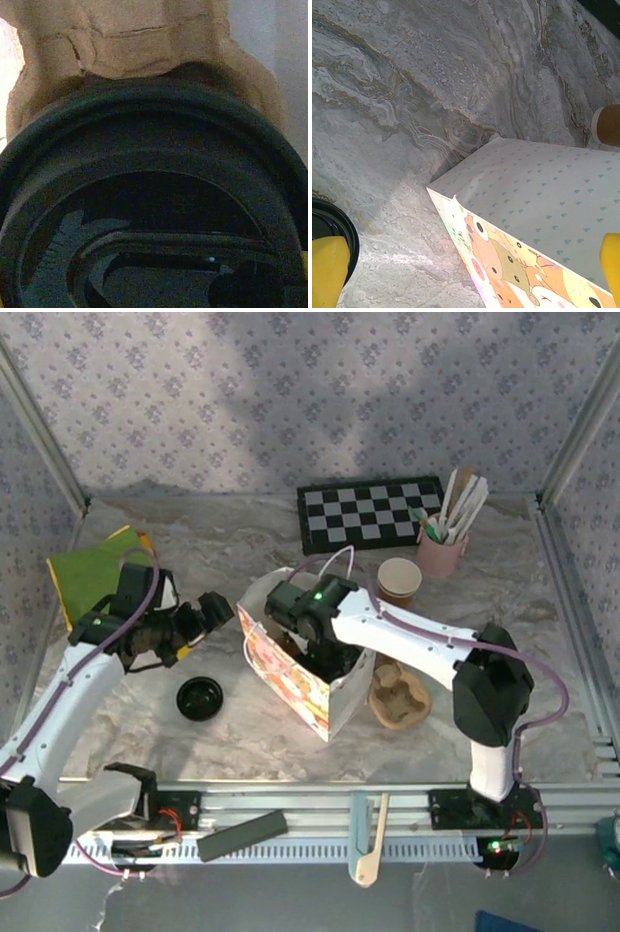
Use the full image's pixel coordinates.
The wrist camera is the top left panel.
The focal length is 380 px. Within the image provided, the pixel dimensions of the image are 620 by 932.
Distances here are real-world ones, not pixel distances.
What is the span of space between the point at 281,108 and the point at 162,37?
0.050 m

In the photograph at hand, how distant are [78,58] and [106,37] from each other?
12 millimetres

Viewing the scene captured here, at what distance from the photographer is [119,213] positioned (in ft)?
0.251

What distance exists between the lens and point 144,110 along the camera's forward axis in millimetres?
83

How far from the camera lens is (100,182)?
0.075m

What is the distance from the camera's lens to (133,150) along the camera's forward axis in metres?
0.071

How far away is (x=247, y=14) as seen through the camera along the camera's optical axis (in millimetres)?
140

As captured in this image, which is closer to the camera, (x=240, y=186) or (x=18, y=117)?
(x=240, y=186)

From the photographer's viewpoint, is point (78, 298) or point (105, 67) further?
point (105, 67)

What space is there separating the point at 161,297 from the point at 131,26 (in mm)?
77

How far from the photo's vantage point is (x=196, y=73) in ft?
0.420

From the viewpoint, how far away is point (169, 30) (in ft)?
0.383

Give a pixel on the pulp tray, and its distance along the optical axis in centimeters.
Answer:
(127,0), 11.0 centimeters

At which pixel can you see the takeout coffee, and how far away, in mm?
(146, 233), 77 mm

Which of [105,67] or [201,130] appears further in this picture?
[105,67]

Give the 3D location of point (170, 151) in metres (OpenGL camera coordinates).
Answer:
(0.003, 0.001, -0.071)

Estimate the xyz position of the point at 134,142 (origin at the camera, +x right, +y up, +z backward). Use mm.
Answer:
(-4, 2, -73)

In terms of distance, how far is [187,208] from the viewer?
7.7 centimetres
